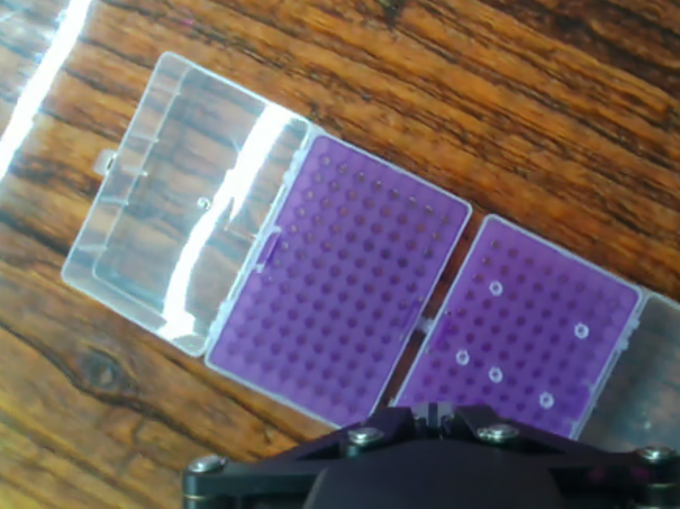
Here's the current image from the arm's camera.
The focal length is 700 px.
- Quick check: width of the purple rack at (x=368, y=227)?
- A gripper closing on the purple rack at (x=368, y=227) needs an opening of about 3.2 inches.
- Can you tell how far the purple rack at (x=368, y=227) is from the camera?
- Relative to the camera, the purple rack at (x=368, y=227) sits at a depth of 13.0 inches.
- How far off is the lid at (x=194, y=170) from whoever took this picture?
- The camera is separated from the lid at (x=194, y=170) by 14.7 inches.
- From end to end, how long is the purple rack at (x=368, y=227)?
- The true length of the purple rack at (x=368, y=227), not its pixel size, is 4.8 inches.
